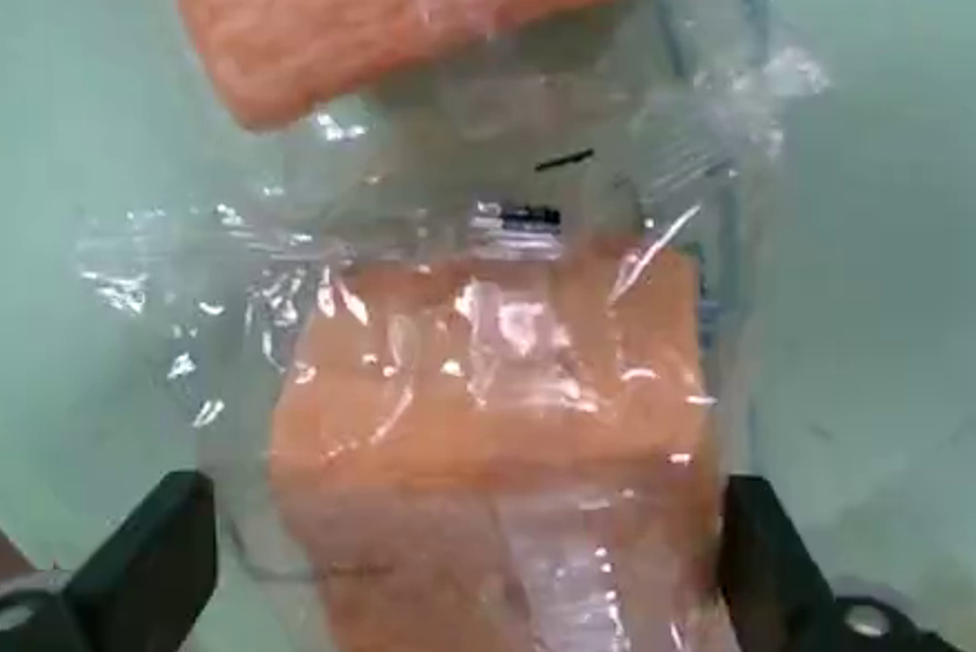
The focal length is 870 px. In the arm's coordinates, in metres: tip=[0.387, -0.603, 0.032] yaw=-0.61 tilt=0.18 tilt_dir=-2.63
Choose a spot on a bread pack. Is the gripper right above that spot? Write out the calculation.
Bread pack: at (496, 486)
Going straight down, the gripper lands at: (474, 488)
Offset right in the image ≈ 0.007 m
Offset up in the image ≈ 0.020 m
Image right, in the arm's axes = (cos(yaw), sin(yaw)) = (cos(-0.61), sin(-0.61)) = (0.820, -0.573)
Image up, in the arm's axes = (-sin(yaw), cos(yaw)) = (0.573, 0.820)
Move = offset right × image right + offset up × image up = 0.007 × (0.820, -0.573) + 0.020 × (0.573, 0.820) = (0.017, 0.012) m
Target = tip + move = (0.387, -0.603) + (0.017, 0.012) = (0.404, -0.591) m
Distance to move = √(0.017² + 0.012²) = 0.021 m
Lined up (within 0.02 m)? 0.021 ≥ 0.02, so no
